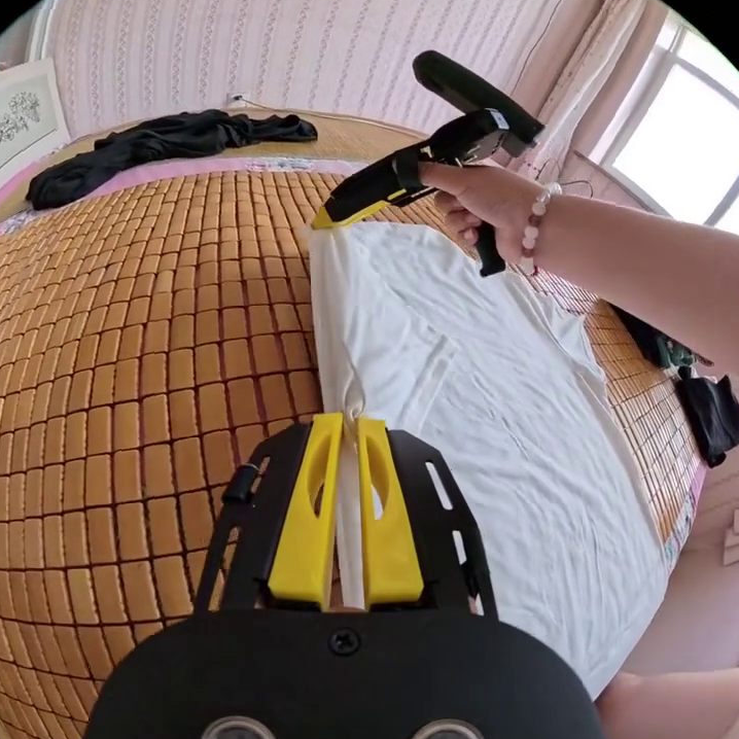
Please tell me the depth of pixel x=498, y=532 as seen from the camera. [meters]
0.221 meters
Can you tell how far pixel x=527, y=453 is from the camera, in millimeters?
285 millimeters
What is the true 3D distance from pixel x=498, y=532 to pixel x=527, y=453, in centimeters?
10.1 centimeters
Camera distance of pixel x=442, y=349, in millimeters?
334 millimeters
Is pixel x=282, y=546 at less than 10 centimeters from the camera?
yes
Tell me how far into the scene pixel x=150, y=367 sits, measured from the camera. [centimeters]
21.7 centimeters
